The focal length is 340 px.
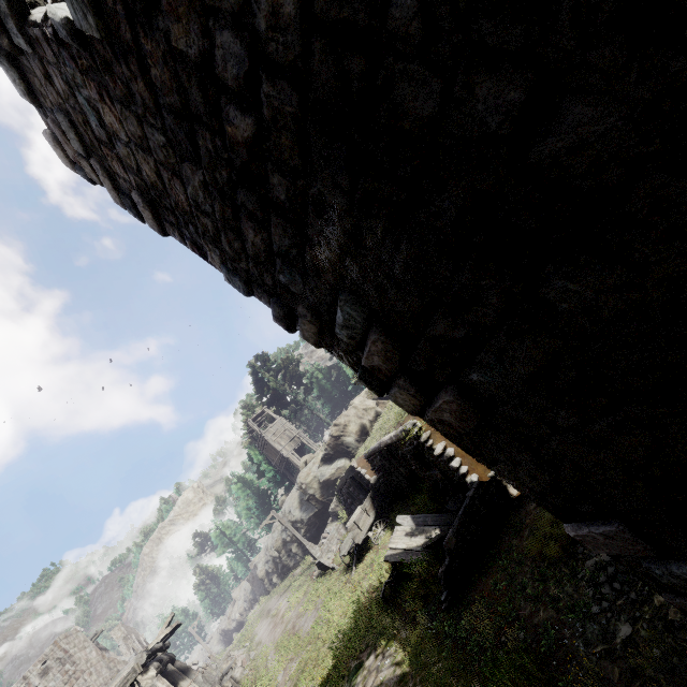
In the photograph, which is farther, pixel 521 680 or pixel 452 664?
pixel 452 664

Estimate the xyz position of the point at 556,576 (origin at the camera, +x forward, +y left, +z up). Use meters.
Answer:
(5.81, -3.61, -3.95)

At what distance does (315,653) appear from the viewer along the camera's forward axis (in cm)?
1216

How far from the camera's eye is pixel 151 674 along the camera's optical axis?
1084 cm

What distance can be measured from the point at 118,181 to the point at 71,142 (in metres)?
0.83

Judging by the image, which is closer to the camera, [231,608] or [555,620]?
[555,620]

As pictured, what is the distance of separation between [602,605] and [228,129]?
732cm

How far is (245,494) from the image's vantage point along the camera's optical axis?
54.6 meters

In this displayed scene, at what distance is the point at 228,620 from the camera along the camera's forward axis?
5222 centimetres

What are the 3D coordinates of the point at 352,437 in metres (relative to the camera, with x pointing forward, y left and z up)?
(28.50, -0.76, -7.79)

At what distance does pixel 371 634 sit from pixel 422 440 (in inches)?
217

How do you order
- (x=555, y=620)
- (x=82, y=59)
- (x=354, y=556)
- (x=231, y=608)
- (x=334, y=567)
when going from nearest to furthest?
(x=82, y=59), (x=555, y=620), (x=354, y=556), (x=334, y=567), (x=231, y=608)

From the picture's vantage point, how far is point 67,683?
21016 millimetres

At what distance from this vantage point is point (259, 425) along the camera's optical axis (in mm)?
41656

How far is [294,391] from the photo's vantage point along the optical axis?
4816cm

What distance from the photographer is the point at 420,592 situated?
888 centimetres

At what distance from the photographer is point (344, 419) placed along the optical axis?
2897 cm

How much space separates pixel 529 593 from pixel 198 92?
835 cm

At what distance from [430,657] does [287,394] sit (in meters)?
39.7

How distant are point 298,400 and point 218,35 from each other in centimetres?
4309

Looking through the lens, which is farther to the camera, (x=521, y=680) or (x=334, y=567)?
(x=334, y=567)

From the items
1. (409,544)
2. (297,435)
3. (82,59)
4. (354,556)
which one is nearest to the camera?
(82,59)

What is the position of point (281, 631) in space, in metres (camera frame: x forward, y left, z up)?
(18.41, 3.31, -15.44)
